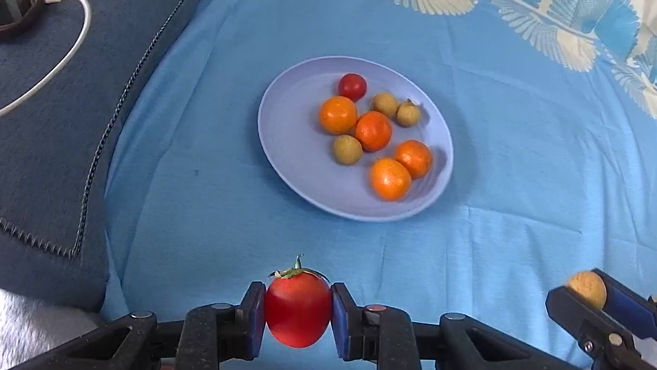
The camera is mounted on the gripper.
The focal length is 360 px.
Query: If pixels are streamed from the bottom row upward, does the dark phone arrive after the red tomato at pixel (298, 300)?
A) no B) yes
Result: B
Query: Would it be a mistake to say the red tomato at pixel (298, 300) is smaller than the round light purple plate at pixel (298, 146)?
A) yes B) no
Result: B
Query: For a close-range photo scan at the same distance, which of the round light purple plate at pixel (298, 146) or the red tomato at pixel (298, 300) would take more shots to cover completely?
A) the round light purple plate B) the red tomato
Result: A
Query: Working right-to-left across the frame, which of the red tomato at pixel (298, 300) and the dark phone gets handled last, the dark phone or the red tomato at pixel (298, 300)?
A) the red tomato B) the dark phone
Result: B
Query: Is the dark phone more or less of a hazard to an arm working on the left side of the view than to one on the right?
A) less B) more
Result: B
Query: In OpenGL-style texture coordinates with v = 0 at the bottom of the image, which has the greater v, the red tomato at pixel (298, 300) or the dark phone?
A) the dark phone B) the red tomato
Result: A
